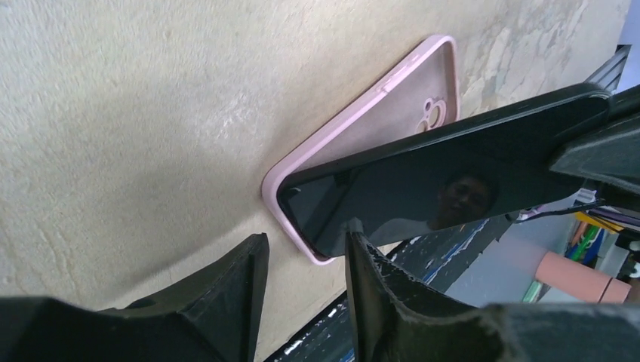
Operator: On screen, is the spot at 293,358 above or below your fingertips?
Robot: below
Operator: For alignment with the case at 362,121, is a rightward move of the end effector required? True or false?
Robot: true
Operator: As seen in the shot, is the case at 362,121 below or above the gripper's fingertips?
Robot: above
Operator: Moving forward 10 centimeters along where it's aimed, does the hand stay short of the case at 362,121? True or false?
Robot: false
